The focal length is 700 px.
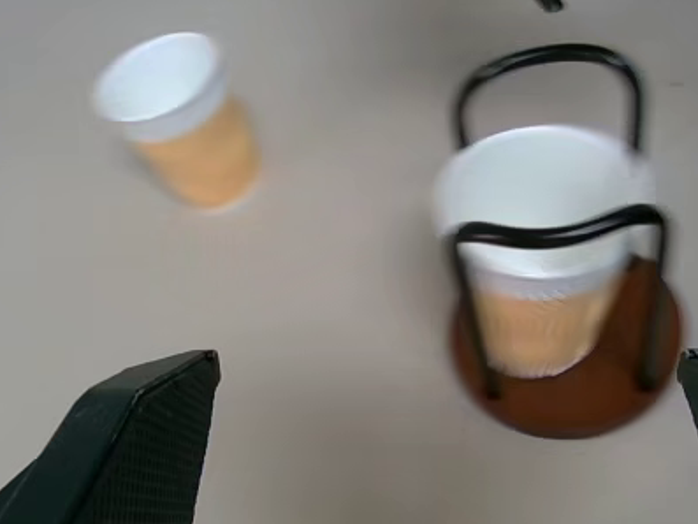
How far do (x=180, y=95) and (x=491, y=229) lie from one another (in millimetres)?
270

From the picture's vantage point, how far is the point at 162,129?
380 millimetres

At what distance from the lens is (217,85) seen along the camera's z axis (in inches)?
15.17

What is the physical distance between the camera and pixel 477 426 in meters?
0.298

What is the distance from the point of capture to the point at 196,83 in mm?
415

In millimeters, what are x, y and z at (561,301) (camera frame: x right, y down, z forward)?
(75, 14, 241)

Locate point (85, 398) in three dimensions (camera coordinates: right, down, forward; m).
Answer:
(-0.029, 0.015, 0.077)

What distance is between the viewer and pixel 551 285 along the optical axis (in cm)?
23.3

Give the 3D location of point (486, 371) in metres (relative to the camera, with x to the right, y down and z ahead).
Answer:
(0.055, 0.044, 0.274)

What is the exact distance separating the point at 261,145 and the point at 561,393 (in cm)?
25.9

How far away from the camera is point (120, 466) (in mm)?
68

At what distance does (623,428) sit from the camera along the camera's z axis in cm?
27.9

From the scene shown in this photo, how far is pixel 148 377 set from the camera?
0.272 feet

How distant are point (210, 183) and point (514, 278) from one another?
0.773 feet

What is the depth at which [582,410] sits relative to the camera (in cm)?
27.9

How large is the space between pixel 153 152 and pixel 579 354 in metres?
0.253
